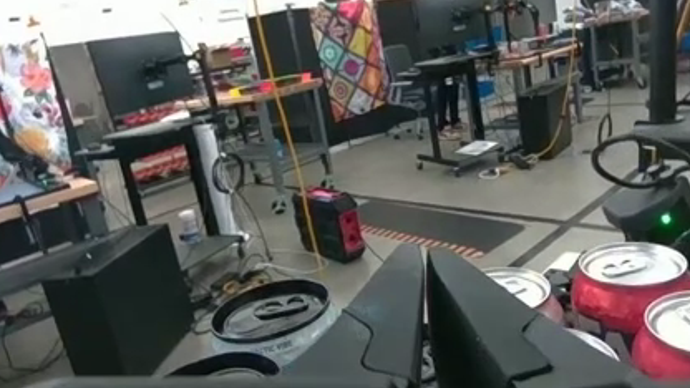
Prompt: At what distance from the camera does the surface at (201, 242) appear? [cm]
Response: 348.3 cm

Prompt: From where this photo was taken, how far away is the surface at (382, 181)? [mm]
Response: 4470 mm

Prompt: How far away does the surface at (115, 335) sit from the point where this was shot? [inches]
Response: 87.6 in

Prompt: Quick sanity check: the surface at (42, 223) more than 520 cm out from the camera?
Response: no

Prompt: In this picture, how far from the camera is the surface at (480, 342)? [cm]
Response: 6.8 cm

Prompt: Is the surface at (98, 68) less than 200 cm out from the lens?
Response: no

